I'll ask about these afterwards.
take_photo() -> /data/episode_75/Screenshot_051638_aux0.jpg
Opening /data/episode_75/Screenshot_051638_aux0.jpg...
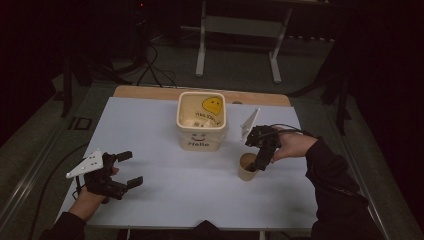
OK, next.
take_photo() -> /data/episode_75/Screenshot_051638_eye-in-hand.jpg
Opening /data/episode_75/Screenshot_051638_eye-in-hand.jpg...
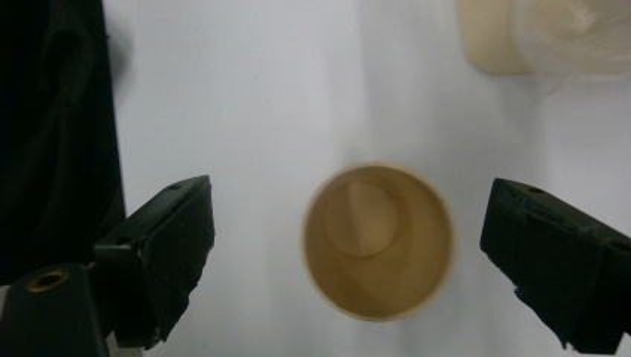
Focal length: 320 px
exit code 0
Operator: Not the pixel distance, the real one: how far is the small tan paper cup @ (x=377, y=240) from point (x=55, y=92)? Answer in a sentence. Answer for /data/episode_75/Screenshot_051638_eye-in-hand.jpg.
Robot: Point (x=55, y=92) lies at a distance from the small tan paper cup @ (x=377, y=240) of about 25.0 cm.
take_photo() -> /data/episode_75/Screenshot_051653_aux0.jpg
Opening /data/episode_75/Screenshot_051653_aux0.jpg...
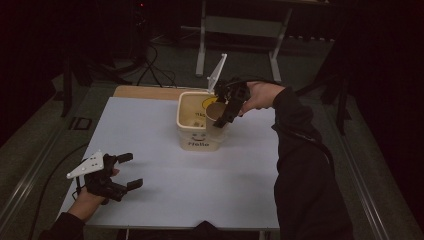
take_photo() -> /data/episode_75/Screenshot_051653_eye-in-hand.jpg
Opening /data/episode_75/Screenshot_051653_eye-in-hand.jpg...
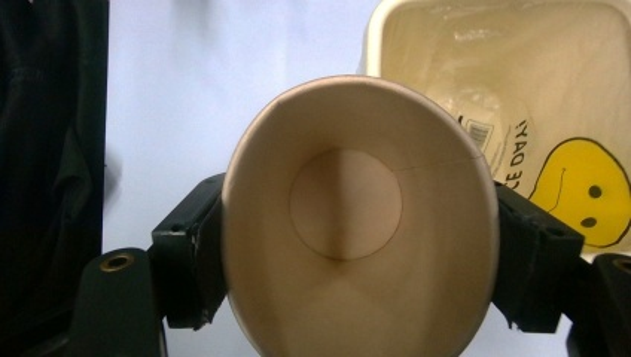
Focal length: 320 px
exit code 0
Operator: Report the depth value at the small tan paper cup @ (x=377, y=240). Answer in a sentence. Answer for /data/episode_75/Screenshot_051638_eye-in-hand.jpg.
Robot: The camera is separated from the small tan paper cup @ (x=377, y=240) by 22.8 cm.
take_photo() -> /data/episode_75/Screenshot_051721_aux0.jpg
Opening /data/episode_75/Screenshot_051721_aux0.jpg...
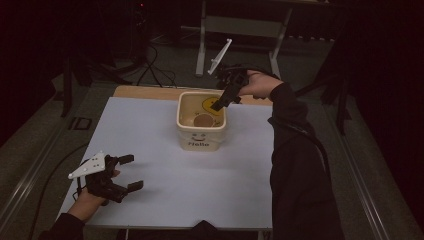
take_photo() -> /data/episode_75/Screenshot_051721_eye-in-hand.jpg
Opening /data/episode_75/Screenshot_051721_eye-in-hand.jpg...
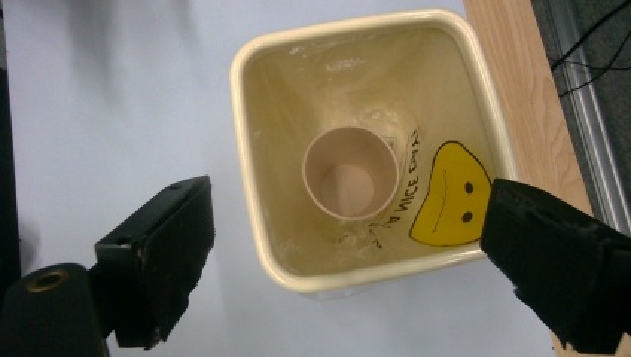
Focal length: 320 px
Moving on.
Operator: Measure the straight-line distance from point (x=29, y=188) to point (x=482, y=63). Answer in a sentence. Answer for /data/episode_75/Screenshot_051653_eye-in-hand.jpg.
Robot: The distance from point (x=29, y=188) to point (x=482, y=63) is 41.5 cm.
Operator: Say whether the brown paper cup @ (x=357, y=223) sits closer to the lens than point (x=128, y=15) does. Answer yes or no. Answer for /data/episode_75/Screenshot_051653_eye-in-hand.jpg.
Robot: yes
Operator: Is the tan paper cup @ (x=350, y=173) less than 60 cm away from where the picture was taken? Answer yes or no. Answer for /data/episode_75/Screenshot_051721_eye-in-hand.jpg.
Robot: yes
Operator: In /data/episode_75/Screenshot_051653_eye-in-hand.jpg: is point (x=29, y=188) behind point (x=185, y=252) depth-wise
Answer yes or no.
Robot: yes
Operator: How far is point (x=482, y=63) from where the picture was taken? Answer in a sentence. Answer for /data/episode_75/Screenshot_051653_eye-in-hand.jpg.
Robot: The distance from the camera to point (x=482, y=63) is 26.3 cm.
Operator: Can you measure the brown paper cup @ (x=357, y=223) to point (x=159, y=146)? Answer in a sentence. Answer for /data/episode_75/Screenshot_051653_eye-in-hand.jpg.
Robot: The brown paper cup @ (x=357, y=223) and point (x=159, y=146) are 25.4 cm apart.
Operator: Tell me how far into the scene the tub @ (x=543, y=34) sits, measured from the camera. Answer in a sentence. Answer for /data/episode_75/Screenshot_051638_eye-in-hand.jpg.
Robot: The distance between the lens and the tub @ (x=543, y=34) is 14.3 cm.
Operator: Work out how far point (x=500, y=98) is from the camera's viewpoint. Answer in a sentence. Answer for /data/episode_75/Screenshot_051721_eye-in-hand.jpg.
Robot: The camera's distance to point (x=500, y=98) comes out to 37.5 cm.
